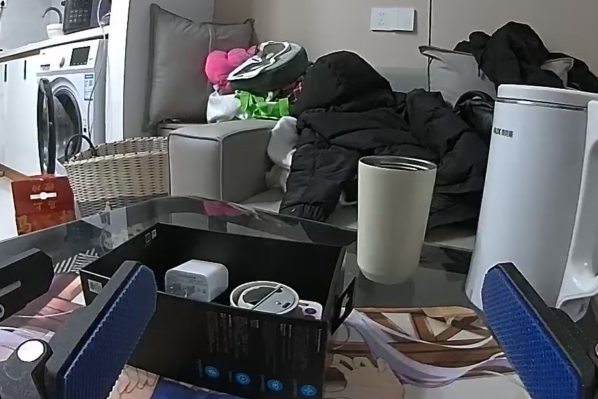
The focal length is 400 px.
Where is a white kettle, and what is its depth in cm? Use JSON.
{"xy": [569, 155], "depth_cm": 29.1}
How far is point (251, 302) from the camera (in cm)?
27.3
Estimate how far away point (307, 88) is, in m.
1.248
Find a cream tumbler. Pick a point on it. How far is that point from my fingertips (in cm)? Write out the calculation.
Where the fingertips would meet: pixel (322, 266), depth ~ 12.9 cm
Cream tumbler: pixel (396, 187), depth ~ 38.4 cm
Ahead = object depth - fingertip depth = 38.4 - 12.9 = 25.5 cm
Right of the fingertips ~ 7.4 cm
Down from the fingertips ~ -0.6 cm
Distance = sqrt(ahead**2 + right**2 + down**2) = sqrt(25.5**2 + 7.4**2 + (-0.6)**2) = 26.6 cm
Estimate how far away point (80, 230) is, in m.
0.488
